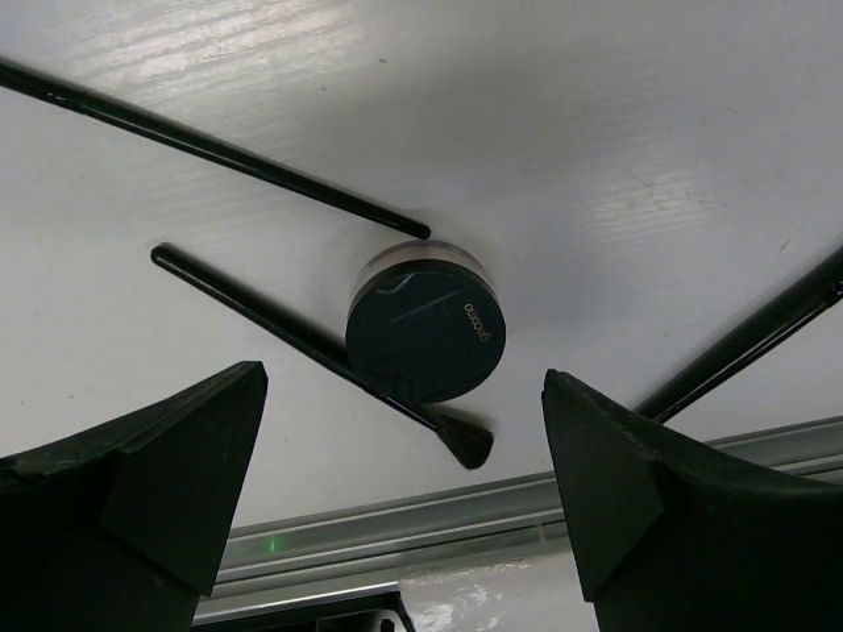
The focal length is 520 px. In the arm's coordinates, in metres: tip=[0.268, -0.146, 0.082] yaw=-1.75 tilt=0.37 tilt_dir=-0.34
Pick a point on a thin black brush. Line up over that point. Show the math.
Thin black brush: at (303, 349)
Spot straight below the gripper: (398, 303)
Error right in the picture ~ -0.041 m
Error up in the picture ~ -0.032 m
Picture right, in the arm's axes = (cos(yaw), sin(yaw)) = (cos(-1.75), sin(-1.75)) = (-0.178, -0.984)
Picture up, in the arm's axes = (-sin(yaw), cos(yaw)) = (0.984, -0.178)
Move = error right * picture right + error up * picture up = -0.041 * (-0.178, -0.984) + (-0.032) * (0.984, -0.178) = (-0.024, 0.046) m
Goal = tip + move = (0.268, -0.146) + (-0.024, 0.046) = (0.244, -0.100) m
Distance to move = sqrt((-0.024)**2 + 0.046**2) = 0.052 m
Lined up to begin with (within 0.02 m)? 0.052 >= 0.02, so no
